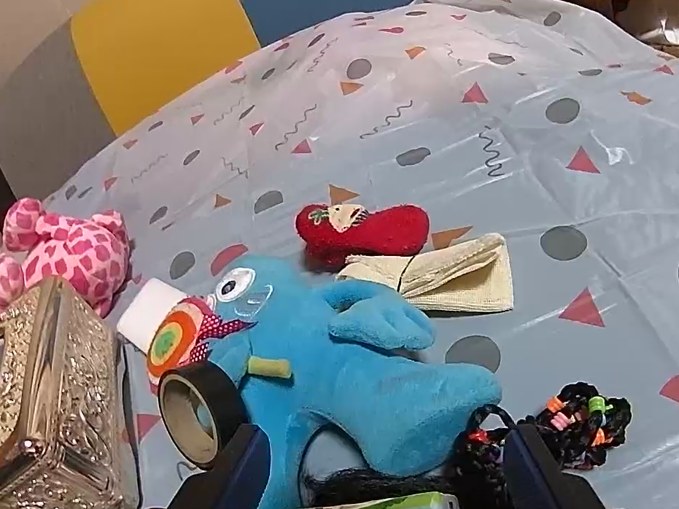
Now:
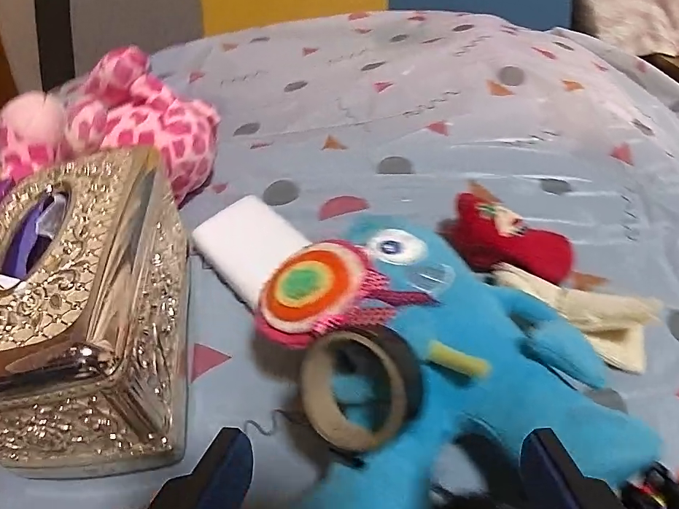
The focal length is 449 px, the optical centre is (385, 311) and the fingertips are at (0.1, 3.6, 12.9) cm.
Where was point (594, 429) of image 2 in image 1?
[399, 393]
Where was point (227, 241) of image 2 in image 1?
[136, 325]
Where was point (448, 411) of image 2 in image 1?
[289, 411]
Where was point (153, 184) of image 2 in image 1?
[60, 305]
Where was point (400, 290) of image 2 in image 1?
[225, 323]
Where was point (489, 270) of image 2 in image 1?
[344, 266]
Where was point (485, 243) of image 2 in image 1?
[327, 245]
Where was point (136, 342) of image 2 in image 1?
[61, 427]
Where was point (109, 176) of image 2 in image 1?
[25, 312]
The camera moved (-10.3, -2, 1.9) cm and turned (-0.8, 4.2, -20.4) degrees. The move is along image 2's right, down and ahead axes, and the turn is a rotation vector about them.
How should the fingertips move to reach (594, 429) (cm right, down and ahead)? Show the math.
Match in image 1: (399, 393)
Lens distortion: too large to triangulate
Estimated depth ≈ 16.8 cm
Right of the camera ≈ 8.7 cm
Down from the camera ≈ 4.9 cm
From the fingertips = (right, down, depth) − fingertips = (8.7, 4.9, 16.8) − (0.1, 3.6, 12.9) = (8.6, 1.3, 3.9) cm
Between the fingers? no
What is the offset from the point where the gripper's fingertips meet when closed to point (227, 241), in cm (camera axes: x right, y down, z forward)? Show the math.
Match in image 1: (136, 325)
Lens distortion: too large to triangulate
Estimated depth ≈ 28.8 cm
Right of the camera ≈ -10.6 cm
Down from the camera ≈ -4.8 cm
From the fingertips = (right, down, depth) − fingertips = (-10.6, -4.8, 28.8) − (0.1, 3.6, 12.9) = (-10.7, -8.4, 15.9) cm
Between the fingers? no
